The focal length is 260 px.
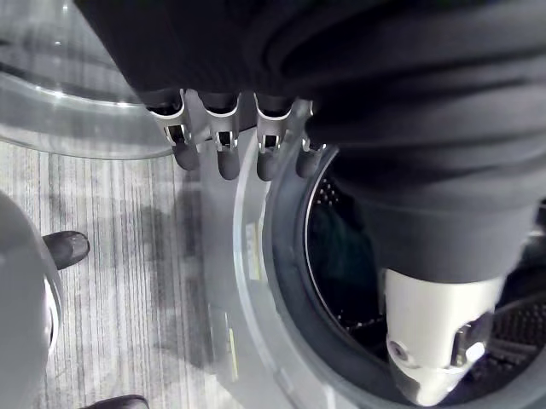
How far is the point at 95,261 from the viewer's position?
527 millimetres

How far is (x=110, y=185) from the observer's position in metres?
0.555

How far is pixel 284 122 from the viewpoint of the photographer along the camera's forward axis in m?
0.140

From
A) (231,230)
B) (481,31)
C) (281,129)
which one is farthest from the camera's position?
(231,230)

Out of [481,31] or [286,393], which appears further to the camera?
[286,393]

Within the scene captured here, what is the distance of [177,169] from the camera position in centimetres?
62.5

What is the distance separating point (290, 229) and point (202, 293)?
0.341 meters

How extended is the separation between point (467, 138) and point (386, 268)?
0.130 ft

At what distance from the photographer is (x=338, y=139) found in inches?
2.50

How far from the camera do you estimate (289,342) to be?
323 mm

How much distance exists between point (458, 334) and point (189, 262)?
609mm

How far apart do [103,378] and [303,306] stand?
0.452m

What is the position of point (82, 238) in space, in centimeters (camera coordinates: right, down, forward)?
(-39.2, 5.0, 51.7)

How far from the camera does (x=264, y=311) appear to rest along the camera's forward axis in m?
0.346

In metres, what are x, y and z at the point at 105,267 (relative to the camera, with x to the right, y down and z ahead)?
(-0.357, 0.113, 0.534)

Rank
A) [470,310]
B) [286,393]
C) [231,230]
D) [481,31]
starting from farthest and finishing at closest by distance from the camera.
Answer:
1. [231,230]
2. [286,393]
3. [470,310]
4. [481,31]

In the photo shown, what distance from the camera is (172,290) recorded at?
1.932 ft

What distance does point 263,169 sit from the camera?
0.172 meters

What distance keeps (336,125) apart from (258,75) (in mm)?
25

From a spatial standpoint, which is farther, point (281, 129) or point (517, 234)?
point (281, 129)

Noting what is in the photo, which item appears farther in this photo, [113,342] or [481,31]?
[113,342]

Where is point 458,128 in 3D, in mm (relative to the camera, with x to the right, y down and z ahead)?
(32, -15, 46)
